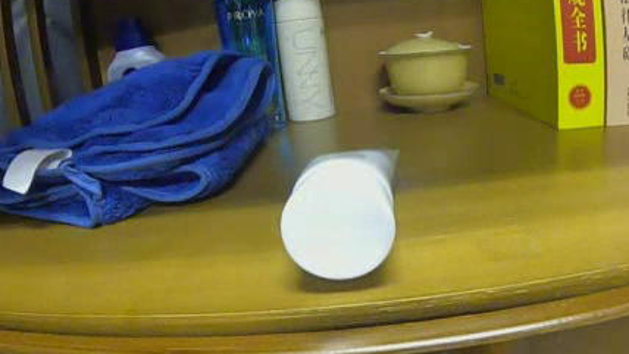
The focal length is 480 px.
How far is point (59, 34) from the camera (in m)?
0.371
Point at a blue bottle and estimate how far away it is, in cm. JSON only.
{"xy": [243, 11], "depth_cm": 37.2}
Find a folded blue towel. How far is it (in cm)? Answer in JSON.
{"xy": [134, 144], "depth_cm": 23.4}
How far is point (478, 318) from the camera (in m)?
0.144
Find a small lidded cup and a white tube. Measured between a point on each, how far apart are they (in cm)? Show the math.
Small lidded cup: pixel (426, 69), depth ≈ 38.6 cm
White tube: pixel (341, 212), depth ≈ 15.3 cm
Offset across the image ≈ 14.0 cm
Depth offset = 38.6 − 15.3 = 23.3 cm
Distance = √(offset across the image² + depth offset²) = √(14.0² + 23.3²) = 27.2 cm
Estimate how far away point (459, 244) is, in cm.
17.8
